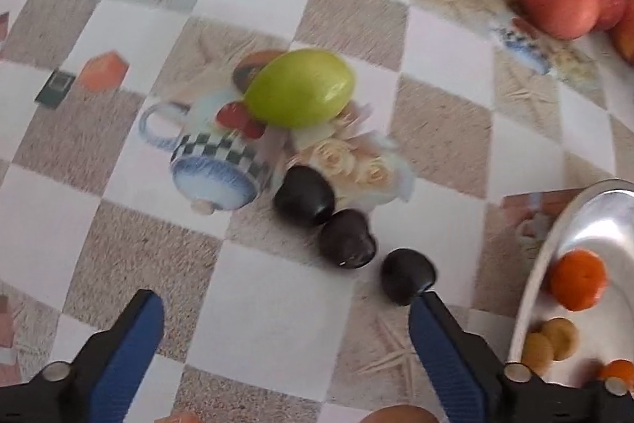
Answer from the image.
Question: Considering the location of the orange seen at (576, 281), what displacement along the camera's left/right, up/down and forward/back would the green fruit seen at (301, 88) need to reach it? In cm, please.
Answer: right 15.7, then down 9.8, then back 0.8

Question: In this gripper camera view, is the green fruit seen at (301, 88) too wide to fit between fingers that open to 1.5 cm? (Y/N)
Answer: Y.

